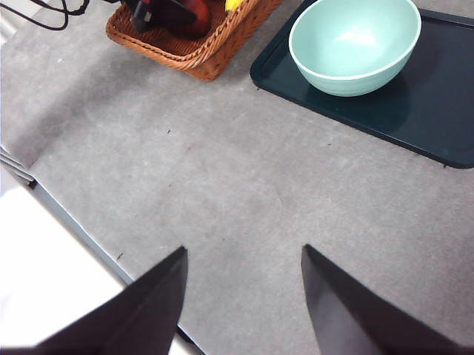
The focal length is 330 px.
Query: Of the right or left border of the picture, which does the bowl @ (351, 44) sit away from?
A) right B) left
Result: B
Query: Turn this picture through a half turn: is the bowl @ (351, 44) then on the left or right of it?
A) right B) left
Result: B
Query: Would packing the red apple-like fruit @ (196, 29) away shrink the tally of items right of the gripper in the camera's view?
A) no B) yes
Result: A
